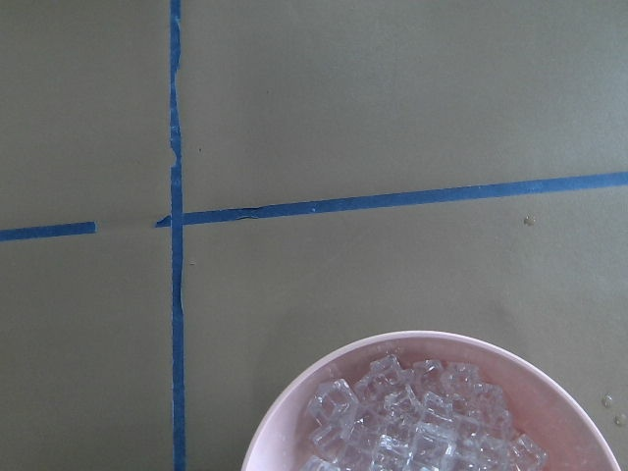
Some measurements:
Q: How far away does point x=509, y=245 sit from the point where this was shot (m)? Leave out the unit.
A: 0.341
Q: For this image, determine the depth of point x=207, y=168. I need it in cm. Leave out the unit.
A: 37.9
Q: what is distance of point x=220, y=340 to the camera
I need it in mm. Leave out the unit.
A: 358
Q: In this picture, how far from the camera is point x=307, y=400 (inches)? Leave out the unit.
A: 11.6
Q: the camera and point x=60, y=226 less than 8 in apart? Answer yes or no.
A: No.
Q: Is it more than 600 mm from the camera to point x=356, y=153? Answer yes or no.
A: No.
